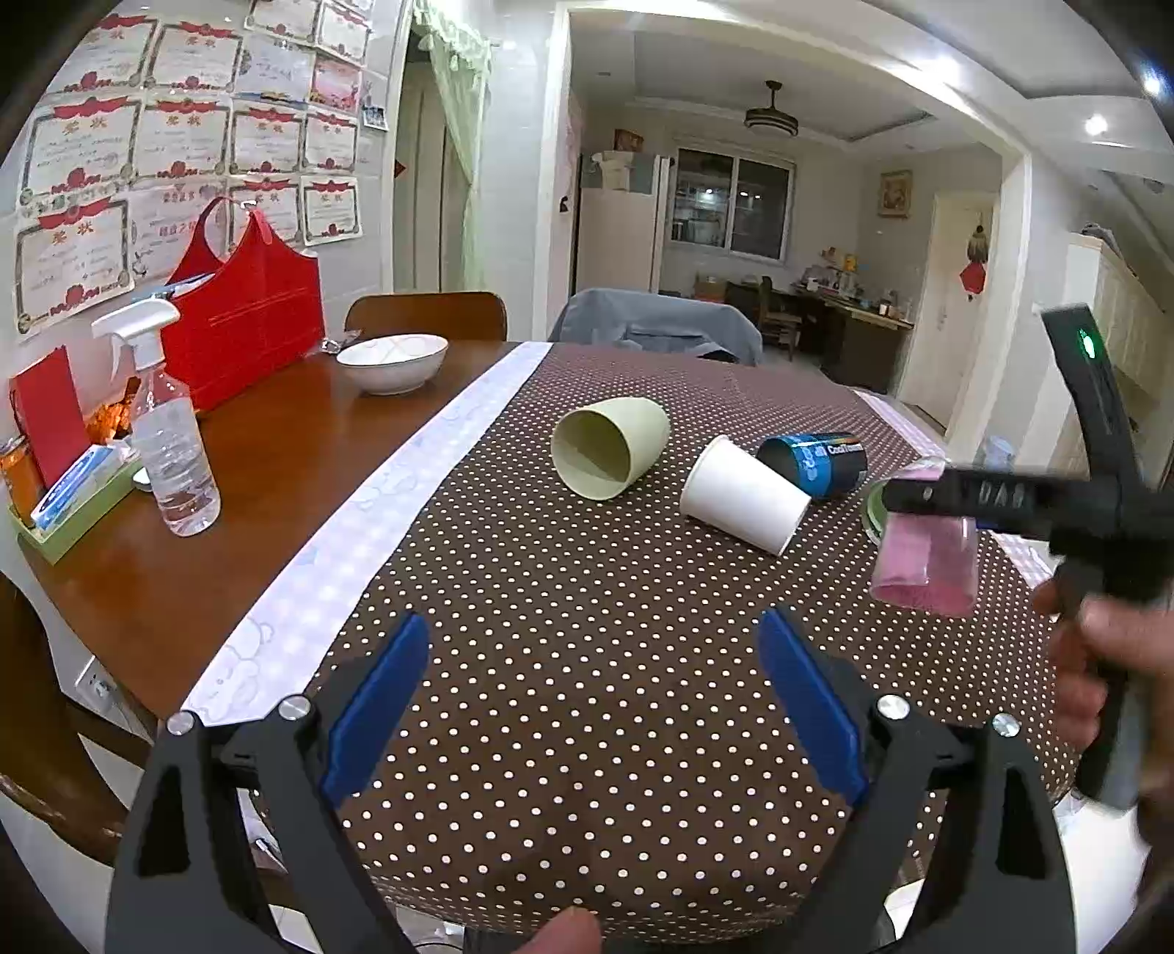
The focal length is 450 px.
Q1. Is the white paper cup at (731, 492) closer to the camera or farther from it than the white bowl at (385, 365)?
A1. closer

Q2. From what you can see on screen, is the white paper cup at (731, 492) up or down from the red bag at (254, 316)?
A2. down

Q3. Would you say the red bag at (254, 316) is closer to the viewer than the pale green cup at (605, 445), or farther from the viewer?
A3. farther

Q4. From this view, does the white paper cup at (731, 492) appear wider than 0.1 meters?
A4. no

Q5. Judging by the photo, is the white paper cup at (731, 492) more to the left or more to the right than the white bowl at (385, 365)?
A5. right

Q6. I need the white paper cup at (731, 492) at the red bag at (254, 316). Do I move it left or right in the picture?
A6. left

